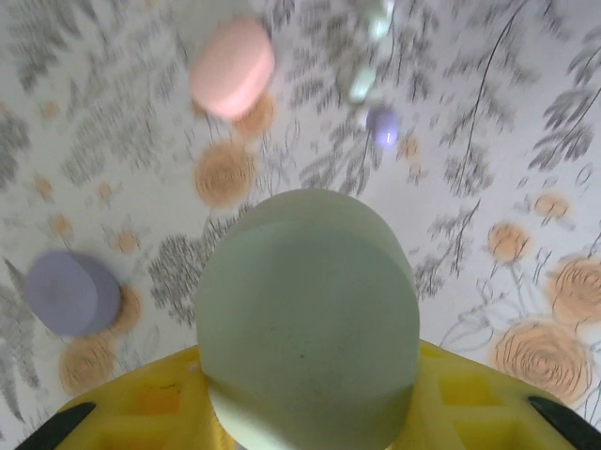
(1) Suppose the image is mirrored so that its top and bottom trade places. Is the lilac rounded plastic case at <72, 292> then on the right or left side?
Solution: left
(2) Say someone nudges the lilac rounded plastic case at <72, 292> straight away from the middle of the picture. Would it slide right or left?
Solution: left
